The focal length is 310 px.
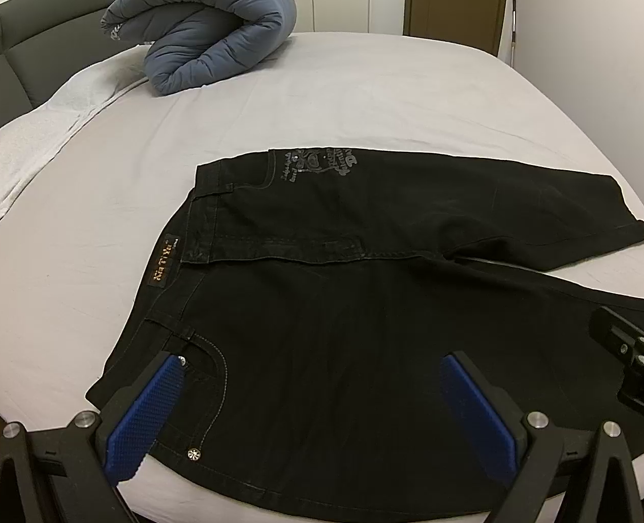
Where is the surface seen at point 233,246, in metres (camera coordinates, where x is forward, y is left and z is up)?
(0.307, 0.089, 0.015)

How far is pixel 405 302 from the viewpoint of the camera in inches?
10.47

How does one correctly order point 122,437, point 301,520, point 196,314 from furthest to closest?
point 196,314, point 301,520, point 122,437

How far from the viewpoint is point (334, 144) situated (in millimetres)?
473

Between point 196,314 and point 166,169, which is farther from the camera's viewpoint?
point 166,169

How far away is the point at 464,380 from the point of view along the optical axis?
9.0cm

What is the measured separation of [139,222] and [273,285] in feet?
0.77

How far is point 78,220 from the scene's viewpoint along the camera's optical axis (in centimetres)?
37.8

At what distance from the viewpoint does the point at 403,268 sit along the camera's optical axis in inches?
11.30

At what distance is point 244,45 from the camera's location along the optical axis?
680mm

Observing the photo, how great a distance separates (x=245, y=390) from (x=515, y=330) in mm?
240

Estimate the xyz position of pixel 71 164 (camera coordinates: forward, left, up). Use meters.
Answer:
(0.505, 0.558, 0.218)

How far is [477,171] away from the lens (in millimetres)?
389

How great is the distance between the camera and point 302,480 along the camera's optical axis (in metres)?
0.17

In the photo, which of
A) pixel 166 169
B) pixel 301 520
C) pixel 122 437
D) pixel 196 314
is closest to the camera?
pixel 122 437

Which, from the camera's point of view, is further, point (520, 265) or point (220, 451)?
point (520, 265)

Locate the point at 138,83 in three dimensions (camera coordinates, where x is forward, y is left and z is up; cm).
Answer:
(85.1, 66.3, 65.2)

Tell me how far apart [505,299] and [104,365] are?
0.38 meters

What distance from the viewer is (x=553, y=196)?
35.1 centimetres

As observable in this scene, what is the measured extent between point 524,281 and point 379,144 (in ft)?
1.01

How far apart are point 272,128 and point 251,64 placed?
16.29 inches

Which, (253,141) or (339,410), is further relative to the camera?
(253,141)

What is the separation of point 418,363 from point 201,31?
94.7 cm
